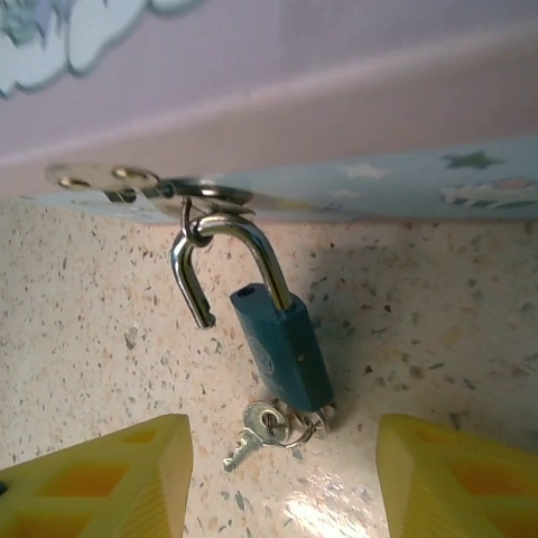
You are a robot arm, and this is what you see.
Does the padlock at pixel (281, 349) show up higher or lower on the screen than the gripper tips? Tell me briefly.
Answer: In the frame, the padlock at pixel (281, 349) appears higher than the gripper tips.
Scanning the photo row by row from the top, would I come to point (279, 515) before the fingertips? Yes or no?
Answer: No.
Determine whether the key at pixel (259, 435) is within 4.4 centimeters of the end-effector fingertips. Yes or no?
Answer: Yes.
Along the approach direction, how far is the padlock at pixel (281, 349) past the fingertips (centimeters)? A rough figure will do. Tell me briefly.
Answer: The padlock at pixel (281, 349): 1 centimeter.
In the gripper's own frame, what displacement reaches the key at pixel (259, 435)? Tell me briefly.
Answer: Move 0.7 centimeters left, 2.4 centimeters down and 2.3 centimeters forward.
